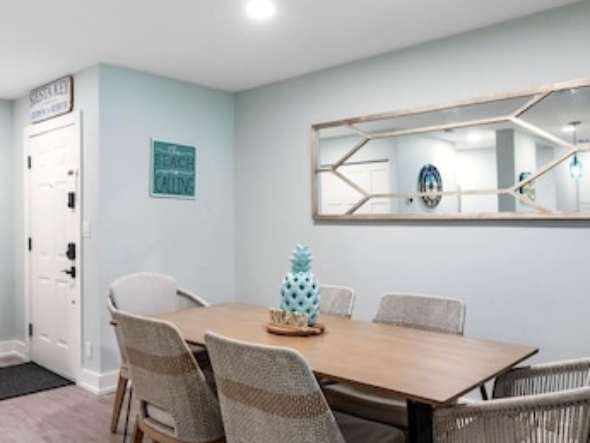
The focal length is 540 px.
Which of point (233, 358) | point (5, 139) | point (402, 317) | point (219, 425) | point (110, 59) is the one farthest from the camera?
point (5, 139)

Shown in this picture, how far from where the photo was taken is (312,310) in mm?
2485

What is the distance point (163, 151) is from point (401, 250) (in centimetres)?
201

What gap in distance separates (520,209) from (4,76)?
12.7ft

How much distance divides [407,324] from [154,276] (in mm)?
1548

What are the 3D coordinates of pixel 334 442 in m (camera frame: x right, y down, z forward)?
(0.12, 0.68, 1.66)

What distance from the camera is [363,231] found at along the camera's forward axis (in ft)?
12.9

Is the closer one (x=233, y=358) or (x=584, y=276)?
(x=233, y=358)

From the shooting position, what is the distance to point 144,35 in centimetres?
333

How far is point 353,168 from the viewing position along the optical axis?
156 inches

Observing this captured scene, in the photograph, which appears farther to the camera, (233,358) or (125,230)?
(125,230)

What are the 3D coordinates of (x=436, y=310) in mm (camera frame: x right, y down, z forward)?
(699, 443, 2733)

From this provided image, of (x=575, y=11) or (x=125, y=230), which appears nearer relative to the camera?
(x=575, y=11)

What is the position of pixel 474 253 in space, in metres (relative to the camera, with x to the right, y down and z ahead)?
(1.09, 0.20, 3.38)

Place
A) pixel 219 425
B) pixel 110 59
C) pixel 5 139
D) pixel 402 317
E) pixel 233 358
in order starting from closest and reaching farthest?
1. pixel 233 358
2. pixel 219 425
3. pixel 402 317
4. pixel 110 59
5. pixel 5 139

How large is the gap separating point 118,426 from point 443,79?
117 inches

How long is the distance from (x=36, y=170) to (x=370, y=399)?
3.55 m

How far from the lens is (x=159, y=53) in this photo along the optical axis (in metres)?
3.71

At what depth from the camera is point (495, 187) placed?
10.8 ft

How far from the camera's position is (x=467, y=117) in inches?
134

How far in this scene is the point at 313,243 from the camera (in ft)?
13.8

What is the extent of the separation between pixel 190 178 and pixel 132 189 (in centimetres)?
58

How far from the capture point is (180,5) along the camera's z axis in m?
2.91
